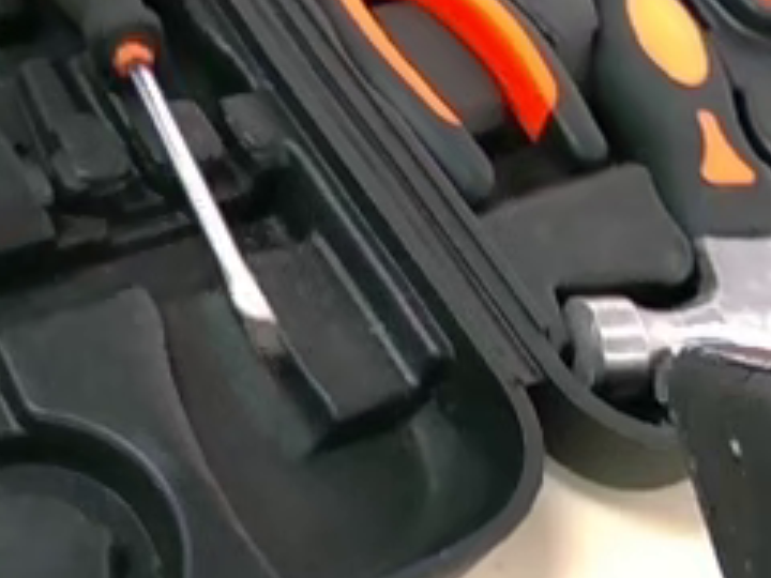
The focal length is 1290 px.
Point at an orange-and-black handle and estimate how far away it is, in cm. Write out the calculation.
Position in the image: (666, 104)
Endpoints: (598, 118), (718, 58)
Size in the image = √((718 − 598)² + (118 − 58)²) = 134 px
Real size ≈ 3.5 cm
Depth = focal length × real size / size in the image = 1290 × 3.5 / 134 = 33.7 cm
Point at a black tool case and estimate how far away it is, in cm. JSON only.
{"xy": [123, 505], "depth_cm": 24.5}
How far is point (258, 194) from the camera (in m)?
0.297
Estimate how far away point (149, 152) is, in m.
0.290
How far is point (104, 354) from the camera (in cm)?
25.6
